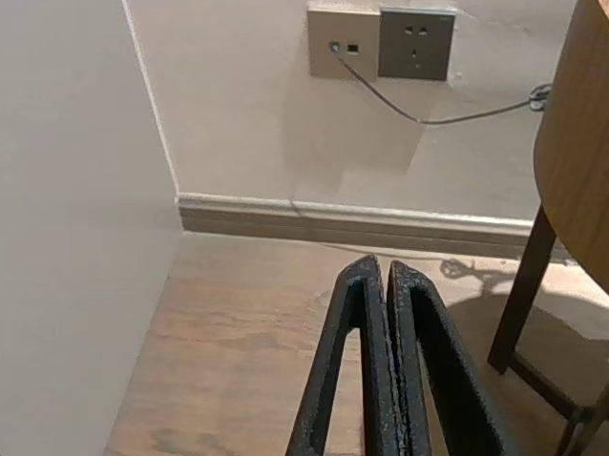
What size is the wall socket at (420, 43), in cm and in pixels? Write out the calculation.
Actual size ≈ 9.1 cm
Endpoints: (379, 41), (450, 46)
Size in pixels = √((450 − 379)² + (46 − 41)²) = 71 px
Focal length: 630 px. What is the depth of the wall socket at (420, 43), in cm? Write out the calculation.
Distance from the camera = focal length × actual size ÷ size in pixels = 630 × 9.1 ÷ 71 = 80.7 cm
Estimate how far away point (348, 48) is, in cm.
80.7
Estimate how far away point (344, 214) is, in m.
1.04
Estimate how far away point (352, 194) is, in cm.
100.1
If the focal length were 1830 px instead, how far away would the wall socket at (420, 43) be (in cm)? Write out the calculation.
Distance from the camera = focal length × actual size ÷ size in pixels = 1830 × 9.1 ÷ 71 = 234.5 cm
